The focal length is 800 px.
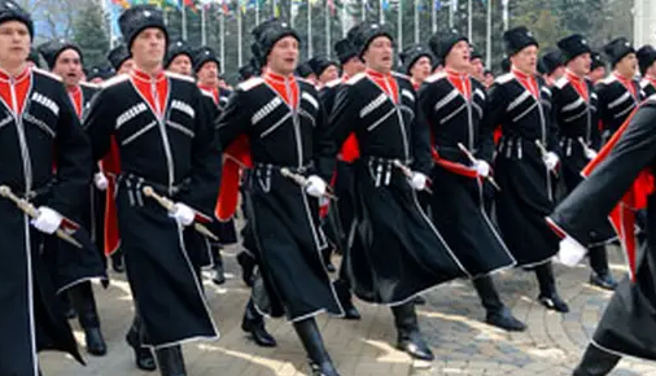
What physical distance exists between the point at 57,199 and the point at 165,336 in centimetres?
104

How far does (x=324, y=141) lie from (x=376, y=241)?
0.87 m

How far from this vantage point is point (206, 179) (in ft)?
17.4

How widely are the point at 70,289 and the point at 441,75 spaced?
358cm

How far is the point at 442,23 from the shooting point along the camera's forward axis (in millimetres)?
57310

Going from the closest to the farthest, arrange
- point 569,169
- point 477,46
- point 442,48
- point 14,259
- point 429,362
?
point 14,259 < point 429,362 < point 442,48 < point 569,169 < point 477,46

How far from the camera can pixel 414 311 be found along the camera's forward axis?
6.10 metres

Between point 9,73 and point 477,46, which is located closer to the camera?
point 9,73

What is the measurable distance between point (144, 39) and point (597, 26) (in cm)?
7707

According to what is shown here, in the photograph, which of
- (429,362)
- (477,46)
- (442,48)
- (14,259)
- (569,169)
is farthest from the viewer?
(477,46)

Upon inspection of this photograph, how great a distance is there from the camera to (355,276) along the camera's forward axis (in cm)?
628

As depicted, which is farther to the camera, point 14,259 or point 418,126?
point 418,126

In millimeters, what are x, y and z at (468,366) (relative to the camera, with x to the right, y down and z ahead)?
(1000, 1265, 5675)

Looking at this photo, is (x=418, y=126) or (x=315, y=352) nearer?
(x=315, y=352)

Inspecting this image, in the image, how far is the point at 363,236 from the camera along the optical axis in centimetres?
621

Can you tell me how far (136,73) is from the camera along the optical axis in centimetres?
514

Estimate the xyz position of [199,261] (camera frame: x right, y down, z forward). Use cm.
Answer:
(-86, 49, 538)

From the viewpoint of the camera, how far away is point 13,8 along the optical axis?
469cm

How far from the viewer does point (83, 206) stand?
503 centimetres

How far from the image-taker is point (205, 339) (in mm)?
4989

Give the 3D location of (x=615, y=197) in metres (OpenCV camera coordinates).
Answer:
(1.54, 0.05, 4.24)

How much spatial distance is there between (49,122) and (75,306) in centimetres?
222

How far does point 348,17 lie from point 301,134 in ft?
176
